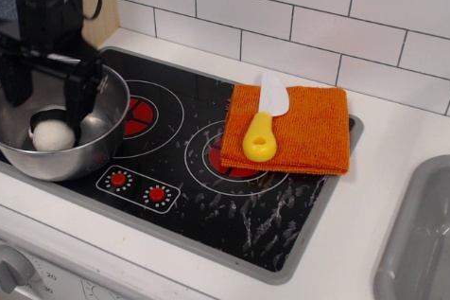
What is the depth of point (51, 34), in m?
0.413
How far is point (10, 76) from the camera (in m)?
0.452
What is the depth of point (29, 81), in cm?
47.9
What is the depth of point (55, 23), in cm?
41.2
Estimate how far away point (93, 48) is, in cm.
42.6
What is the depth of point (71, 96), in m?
0.433
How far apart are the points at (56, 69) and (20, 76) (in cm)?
4.5
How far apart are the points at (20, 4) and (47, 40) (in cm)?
3.0
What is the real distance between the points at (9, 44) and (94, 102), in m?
0.077
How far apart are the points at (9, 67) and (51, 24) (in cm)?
6.2
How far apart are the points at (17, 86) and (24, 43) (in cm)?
5.1
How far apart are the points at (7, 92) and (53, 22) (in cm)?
8.4
